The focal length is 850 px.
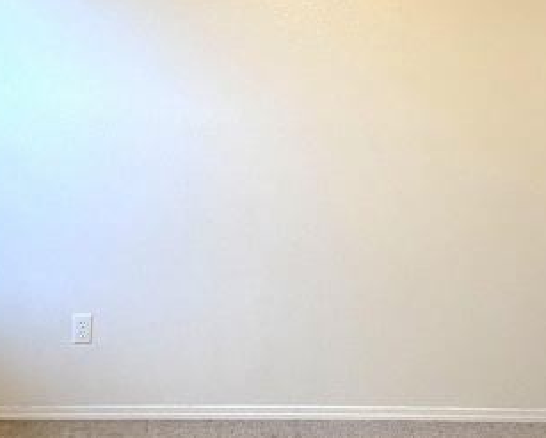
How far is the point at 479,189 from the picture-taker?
11.0 ft

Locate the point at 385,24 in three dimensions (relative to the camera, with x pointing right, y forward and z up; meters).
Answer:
(0.43, 3.22, 0.75)

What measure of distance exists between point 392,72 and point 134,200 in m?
1.11

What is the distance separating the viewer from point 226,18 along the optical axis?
3172 mm

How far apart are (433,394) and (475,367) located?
20 centimetres

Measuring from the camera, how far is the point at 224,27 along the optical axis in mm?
3177

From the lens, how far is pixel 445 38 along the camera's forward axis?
3244 mm

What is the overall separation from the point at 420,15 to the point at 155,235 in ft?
4.38

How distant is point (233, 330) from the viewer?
3.40 m

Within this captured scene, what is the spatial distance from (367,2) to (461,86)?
0.50m

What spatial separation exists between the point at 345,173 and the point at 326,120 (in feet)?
0.73

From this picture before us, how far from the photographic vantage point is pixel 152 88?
320cm

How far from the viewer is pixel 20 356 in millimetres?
3354

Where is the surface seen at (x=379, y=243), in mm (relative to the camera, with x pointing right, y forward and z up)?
(423, 3381, -92)

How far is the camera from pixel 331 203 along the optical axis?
3.34 m

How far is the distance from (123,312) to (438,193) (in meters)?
1.32

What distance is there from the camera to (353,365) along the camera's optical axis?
346cm

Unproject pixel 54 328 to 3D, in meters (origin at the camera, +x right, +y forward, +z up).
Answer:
(-0.84, 3.35, -0.42)
